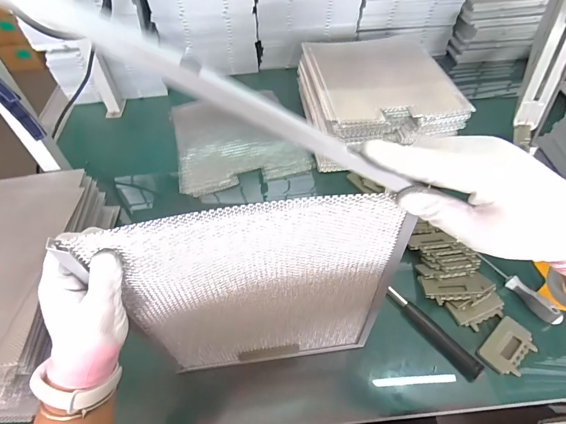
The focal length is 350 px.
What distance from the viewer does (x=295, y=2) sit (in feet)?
2.90

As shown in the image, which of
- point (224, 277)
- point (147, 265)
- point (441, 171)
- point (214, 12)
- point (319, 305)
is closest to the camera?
point (441, 171)

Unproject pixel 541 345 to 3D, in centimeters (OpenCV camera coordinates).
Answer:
(48.0, 24.9, 64.1)

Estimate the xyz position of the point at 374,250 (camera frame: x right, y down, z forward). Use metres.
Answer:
(0.087, 0.037, 0.330)

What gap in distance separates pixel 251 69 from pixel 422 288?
0.76 meters

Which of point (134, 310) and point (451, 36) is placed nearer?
point (134, 310)

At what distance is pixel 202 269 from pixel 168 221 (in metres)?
0.07

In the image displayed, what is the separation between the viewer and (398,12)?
928mm

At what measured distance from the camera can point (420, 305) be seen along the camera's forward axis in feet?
1.94

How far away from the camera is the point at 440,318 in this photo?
0.56 m

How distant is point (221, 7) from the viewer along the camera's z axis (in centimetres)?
85.4

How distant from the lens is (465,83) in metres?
1.01

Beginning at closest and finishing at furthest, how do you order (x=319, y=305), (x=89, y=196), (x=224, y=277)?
1. (x=224, y=277)
2. (x=319, y=305)
3. (x=89, y=196)

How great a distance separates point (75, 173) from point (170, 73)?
1.512 ft

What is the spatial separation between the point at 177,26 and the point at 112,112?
0.886 feet

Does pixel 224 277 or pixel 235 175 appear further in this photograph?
pixel 235 175

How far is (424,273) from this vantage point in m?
0.57

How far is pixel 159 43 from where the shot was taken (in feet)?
2.91

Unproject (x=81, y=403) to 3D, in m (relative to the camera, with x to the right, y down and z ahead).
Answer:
(-0.173, 0.164, 0.296)

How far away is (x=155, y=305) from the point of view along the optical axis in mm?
345

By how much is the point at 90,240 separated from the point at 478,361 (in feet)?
1.77

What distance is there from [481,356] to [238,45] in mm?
891

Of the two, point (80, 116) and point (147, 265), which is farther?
point (80, 116)
